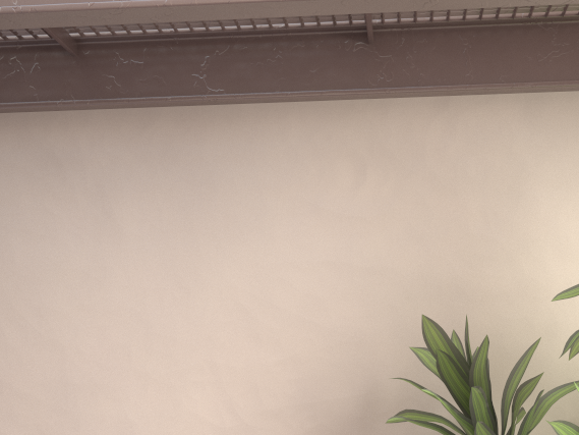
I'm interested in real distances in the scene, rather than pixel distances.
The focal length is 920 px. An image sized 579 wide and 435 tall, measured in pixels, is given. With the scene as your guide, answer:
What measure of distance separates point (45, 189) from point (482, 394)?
4.88 ft

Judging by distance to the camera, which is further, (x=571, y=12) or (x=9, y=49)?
(x=9, y=49)

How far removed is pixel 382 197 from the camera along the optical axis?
2797mm

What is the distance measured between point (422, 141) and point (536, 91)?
0.35 metres

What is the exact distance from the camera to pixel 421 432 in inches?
105

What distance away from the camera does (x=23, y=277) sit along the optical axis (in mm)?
2894

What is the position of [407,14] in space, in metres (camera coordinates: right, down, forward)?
(0.33, -0.55, 2.78)

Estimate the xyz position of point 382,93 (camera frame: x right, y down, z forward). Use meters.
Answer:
(0.27, -0.34, 2.80)

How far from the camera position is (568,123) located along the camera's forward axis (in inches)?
109

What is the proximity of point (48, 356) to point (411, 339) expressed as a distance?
3.63ft

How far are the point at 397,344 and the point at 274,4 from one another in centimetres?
104

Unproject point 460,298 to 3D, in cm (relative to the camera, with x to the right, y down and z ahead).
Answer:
(50, 23, 272)

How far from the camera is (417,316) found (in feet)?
8.95

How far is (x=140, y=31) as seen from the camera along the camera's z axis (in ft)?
9.55

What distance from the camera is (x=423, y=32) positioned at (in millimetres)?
2840

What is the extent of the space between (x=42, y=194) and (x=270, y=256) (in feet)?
2.35

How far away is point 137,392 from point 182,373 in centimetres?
15

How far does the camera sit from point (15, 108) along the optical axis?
2.93 m

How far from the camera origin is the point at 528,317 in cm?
269
